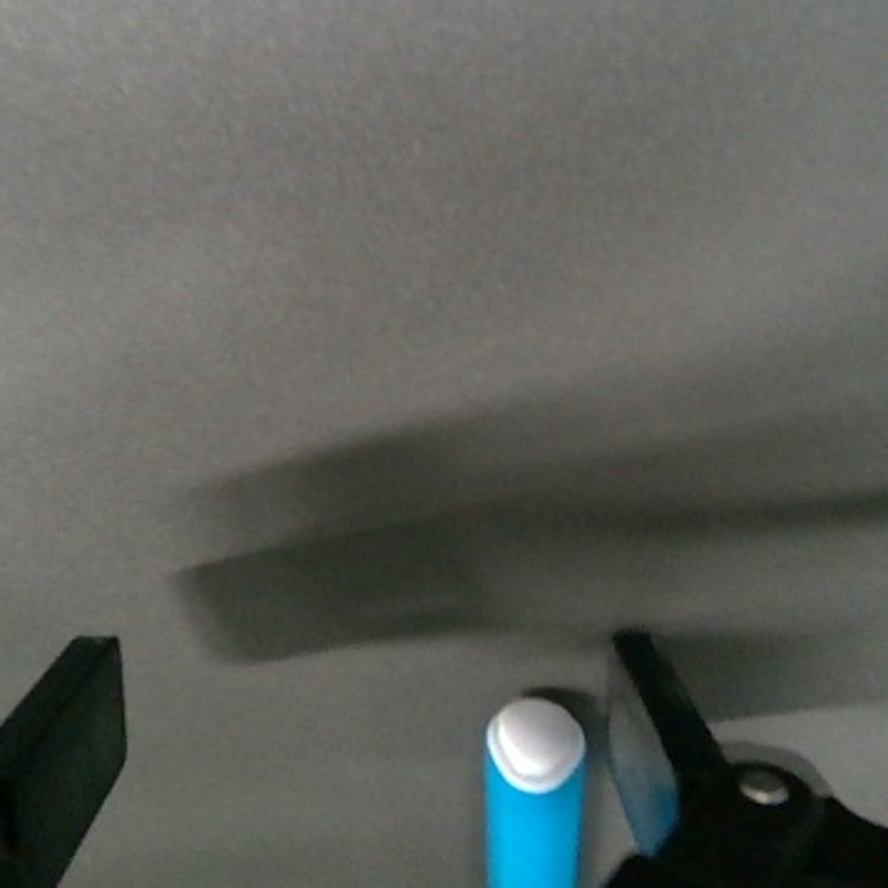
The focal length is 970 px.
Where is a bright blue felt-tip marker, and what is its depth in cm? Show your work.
Position in the image: (533, 737)
Edges: (488, 817), (580, 817)
Size in the image = 580 - 488 = 92 px
Physical size ≈ 1.4 cm
Depth = focal length × physical size / size in the image = 970 × 1.4 / 92 = 14.8 cm
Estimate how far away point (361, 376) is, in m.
0.118
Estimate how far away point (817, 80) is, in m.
0.092
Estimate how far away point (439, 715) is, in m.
0.147
